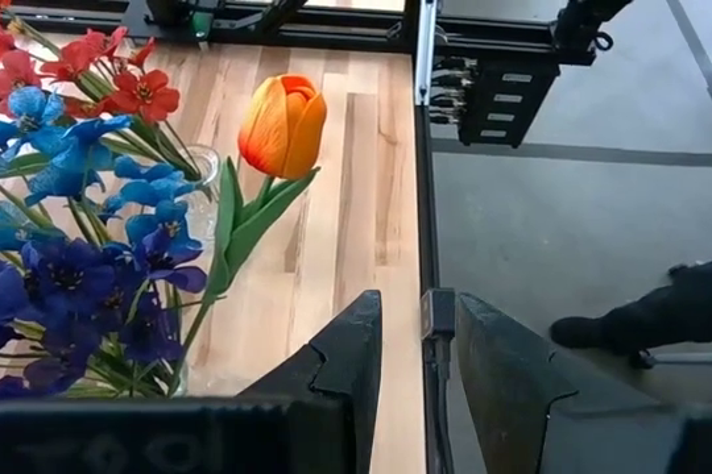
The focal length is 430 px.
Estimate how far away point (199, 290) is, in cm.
17.3
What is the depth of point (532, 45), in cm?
68.2
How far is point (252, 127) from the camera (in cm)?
17.3
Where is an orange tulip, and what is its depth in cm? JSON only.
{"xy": [284, 125], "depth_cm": 17.0}
